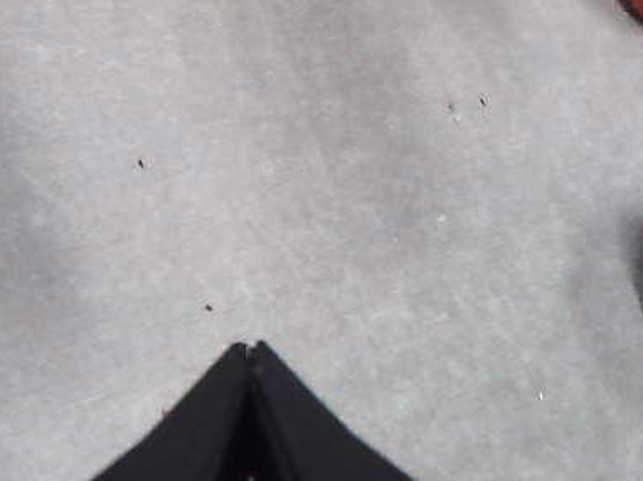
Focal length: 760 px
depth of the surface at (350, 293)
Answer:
37.6 cm.
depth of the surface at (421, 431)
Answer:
37.1 cm.
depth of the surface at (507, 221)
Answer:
43.9 cm.
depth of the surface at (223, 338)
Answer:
33.7 cm.
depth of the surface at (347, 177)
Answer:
39.7 cm.
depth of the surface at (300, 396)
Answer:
10.9 cm.
